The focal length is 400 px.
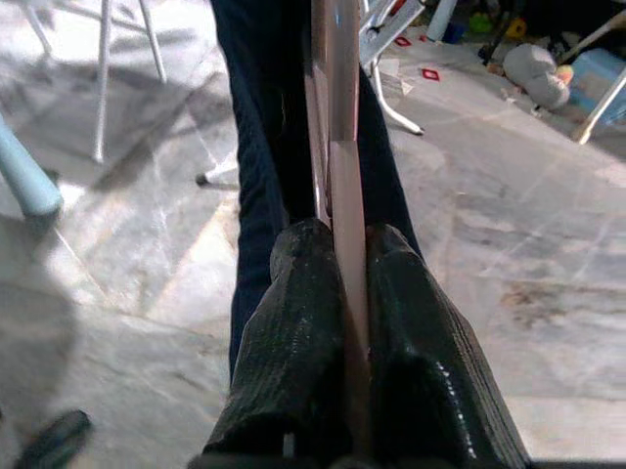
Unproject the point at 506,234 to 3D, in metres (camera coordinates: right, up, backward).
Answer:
(0.601, -0.013, -1.232)

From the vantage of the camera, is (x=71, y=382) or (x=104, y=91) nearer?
(x=71, y=382)

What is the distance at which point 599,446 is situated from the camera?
0.886 metres

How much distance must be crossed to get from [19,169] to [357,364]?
1053 millimetres

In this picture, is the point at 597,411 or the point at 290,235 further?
the point at 597,411

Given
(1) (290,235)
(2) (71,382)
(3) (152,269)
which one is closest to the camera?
(1) (290,235)

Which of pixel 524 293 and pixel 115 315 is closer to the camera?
pixel 115 315

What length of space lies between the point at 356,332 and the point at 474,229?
1.250m

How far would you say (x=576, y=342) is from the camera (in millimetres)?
1038

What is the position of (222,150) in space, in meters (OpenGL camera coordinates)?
(-0.270, 0.240, -1.223)

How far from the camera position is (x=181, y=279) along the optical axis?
3.089 feet

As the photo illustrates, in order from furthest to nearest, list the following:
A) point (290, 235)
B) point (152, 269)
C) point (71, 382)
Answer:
point (152, 269) → point (71, 382) → point (290, 235)

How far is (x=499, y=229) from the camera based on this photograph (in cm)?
123.8

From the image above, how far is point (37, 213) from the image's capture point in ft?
3.183

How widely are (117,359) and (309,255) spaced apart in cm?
87.7

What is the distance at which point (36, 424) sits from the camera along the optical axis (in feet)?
2.393

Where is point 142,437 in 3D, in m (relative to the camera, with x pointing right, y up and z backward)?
(-0.312, -0.385, -0.742)

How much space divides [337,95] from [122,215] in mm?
1048

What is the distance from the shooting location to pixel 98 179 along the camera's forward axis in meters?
1.074

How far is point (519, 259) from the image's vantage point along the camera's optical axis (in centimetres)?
117.7

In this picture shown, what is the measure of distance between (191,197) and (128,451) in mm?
613

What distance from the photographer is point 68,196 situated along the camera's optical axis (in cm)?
102.3

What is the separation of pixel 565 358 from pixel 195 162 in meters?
1.123
